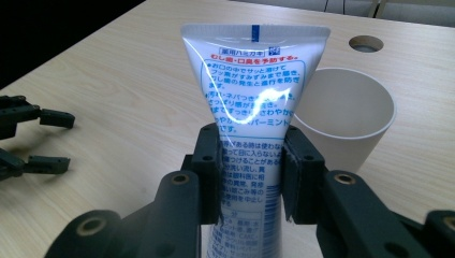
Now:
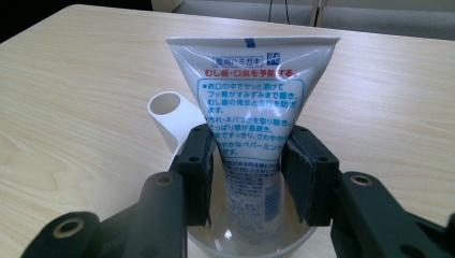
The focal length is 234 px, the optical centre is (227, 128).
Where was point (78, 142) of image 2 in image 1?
[182, 98]
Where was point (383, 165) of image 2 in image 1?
[436, 132]
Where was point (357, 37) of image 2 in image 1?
[423, 29]
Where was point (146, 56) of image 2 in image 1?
hidden
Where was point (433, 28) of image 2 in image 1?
out of view
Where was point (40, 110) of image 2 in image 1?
[149, 74]
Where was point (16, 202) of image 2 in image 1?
[145, 133]
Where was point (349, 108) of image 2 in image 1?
[408, 87]
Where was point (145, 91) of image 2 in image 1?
hidden
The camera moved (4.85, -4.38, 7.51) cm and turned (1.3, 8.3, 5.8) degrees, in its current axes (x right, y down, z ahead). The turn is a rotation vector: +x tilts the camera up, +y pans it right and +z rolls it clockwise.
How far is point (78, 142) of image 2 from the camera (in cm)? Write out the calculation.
Match in image 1: (182, 98)
Lens distortion: small
Without the rotation = (182, 98) rotated by (-1.3, -8.3, -5.8) degrees = (143, 109)
Disparity in x = 143 - 78 = 65 px
Pixels from centre = 143 - 227 = -84 px
Depth = (focal length * move right - pixels from centre * move ahead) / disparity = (234 * 4.85 - (-84) * 7.51) / 65 = (1134.9 - (-630.84)) / 65 = 1765.74 / 65 = 27.2 cm
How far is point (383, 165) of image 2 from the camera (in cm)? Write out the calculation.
Match in image 1: (436, 132)
Lens distortion: small
Without the rotation = (436, 132) rotated by (-1.3, -8.3, -5.8) degrees = (381, 119)
Disparity in y = 119 - 165 = -46 px
Pixels from centre = 119 - 128 = -9 px
Depth = (focal length * move down - pixels from centre * move ahead) / disparity = (234 * (-4.38) - (-9) * 7.51) / (-46) = (-1024.92 - (-67.59)) / (-46) = -957.33 / (-46) = 20.8 cm
